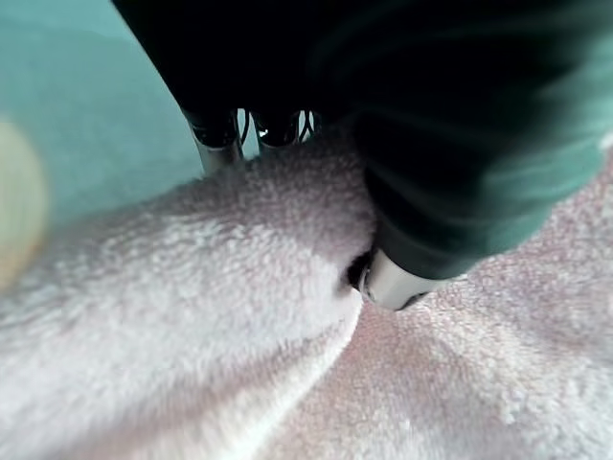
(1) From this vantage point, how far off is the spot at (395, 268) (cm)?
Solution: about 8.9 cm
(2) How far is the spot at (198, 238) from where the picture was taken (cm)?
Solution: about 7.7 cm
(3) Could you estimate how far the spot at (261, 185) is from the camera (cm)?
Solution: about 8.5 cm
(4) Judging from the image, how far is the spot at (496, 227) from the spot at (261, 185) (cm)?
Solution: about 5.9 cm
(5) Check the photo: how much farther is the spot at (298, 218) than the spot at (588, 68) (cm)?
Solution: about 4.7 cm
